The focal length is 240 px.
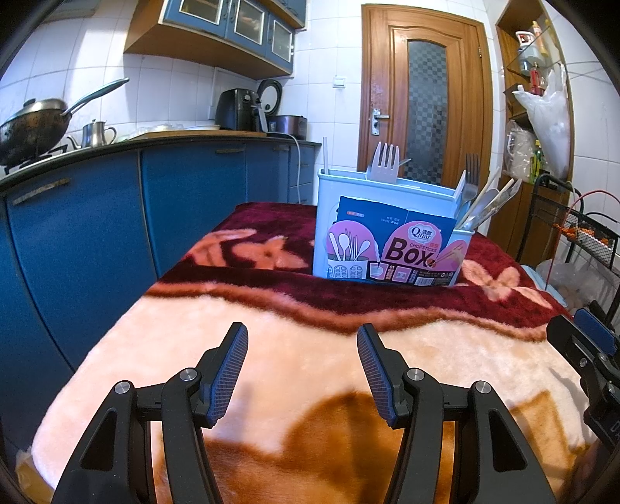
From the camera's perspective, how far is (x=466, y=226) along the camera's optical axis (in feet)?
0.770

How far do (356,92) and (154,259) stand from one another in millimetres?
1474

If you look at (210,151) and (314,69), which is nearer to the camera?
(210,151)

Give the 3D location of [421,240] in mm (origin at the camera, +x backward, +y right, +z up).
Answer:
(-219, 117, 25)

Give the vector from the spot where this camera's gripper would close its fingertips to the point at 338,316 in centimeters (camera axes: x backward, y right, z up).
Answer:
(-7.2, 2.9, -1.0)

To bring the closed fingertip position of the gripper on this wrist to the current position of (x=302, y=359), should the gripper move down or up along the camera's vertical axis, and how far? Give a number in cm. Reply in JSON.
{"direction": "down", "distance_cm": 3.2}

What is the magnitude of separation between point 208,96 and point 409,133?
1.233m

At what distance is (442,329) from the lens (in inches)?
7.28

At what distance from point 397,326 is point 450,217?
0.130 metres

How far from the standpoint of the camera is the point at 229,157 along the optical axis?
2.554 ft

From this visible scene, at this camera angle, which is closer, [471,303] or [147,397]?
[147,397]

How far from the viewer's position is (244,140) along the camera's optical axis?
2.679 feet

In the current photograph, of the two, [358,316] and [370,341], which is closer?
[370,341]

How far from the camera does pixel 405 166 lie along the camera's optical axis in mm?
1312

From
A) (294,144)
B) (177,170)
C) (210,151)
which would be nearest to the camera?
(177,170)

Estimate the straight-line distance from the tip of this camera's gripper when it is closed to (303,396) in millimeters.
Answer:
47

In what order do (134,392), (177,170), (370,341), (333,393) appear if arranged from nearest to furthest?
(134,392), (370,341), (333,393), (177,170)

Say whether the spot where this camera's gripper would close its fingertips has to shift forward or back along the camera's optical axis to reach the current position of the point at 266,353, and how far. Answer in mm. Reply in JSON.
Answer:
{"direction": "forward", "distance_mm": 33}

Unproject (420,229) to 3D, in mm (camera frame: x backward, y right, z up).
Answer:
(-211, 112, 34)

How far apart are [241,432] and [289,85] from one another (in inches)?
72.49

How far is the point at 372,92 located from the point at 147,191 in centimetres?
138.1

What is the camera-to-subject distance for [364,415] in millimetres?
120

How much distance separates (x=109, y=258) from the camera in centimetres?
45.0

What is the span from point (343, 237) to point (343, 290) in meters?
0.053

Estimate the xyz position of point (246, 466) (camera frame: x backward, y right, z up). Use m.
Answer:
(-0.088, -0.030, -0.104)

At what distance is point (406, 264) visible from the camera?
0.782ft

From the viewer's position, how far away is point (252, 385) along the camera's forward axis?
13.8 centimetres
